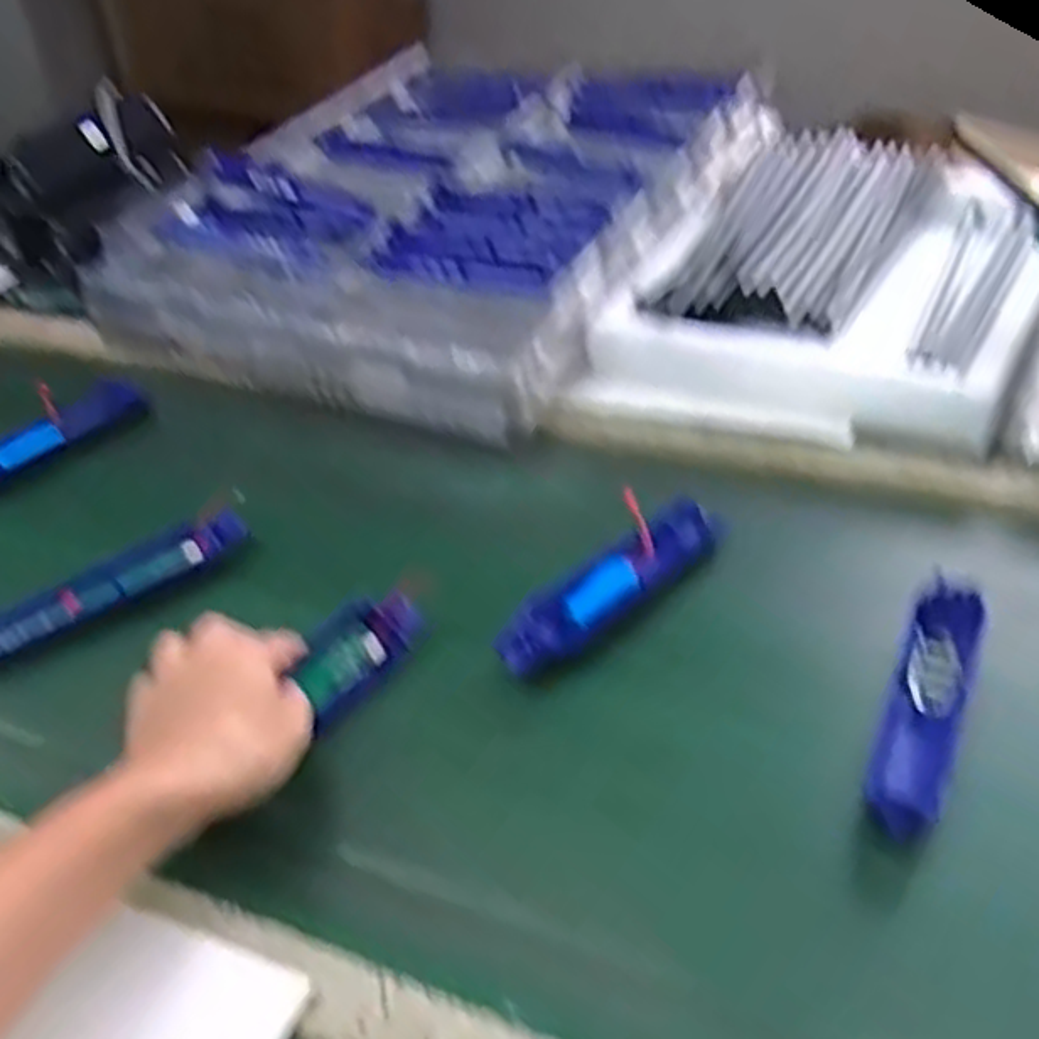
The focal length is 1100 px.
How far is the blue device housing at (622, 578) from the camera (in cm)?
63.1
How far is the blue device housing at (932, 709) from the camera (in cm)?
54.3
